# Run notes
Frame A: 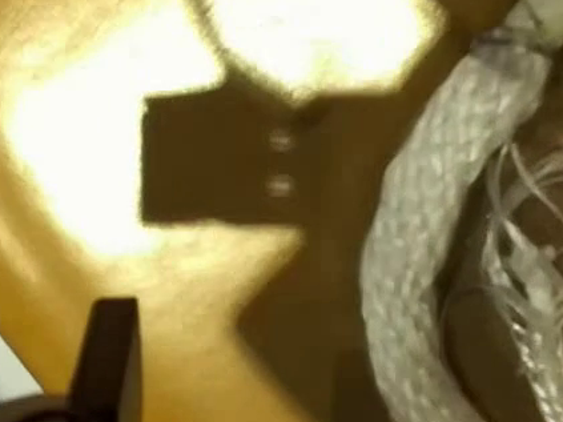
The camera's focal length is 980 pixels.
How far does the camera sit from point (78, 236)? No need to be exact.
10 inches.

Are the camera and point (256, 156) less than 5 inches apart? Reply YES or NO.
NO.

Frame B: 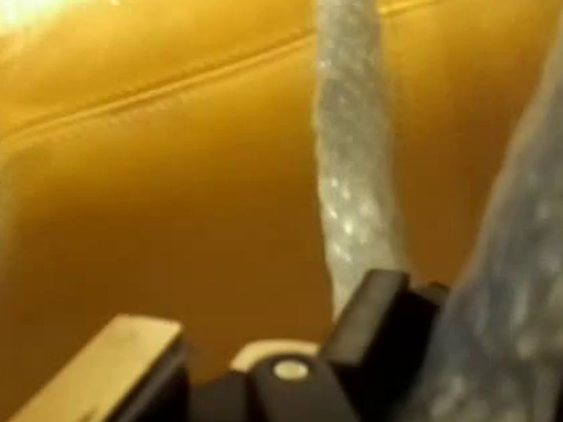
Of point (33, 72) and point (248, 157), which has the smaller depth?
Point (248, 157).

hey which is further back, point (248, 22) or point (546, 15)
Point (248, 22).

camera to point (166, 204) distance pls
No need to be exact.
16 inches.

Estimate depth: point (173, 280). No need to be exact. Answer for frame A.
10 inches.

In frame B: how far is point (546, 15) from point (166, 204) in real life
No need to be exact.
6 inches.

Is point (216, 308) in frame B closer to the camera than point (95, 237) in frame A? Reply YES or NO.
NO.

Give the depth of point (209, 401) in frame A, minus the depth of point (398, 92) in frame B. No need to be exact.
-5 inches.

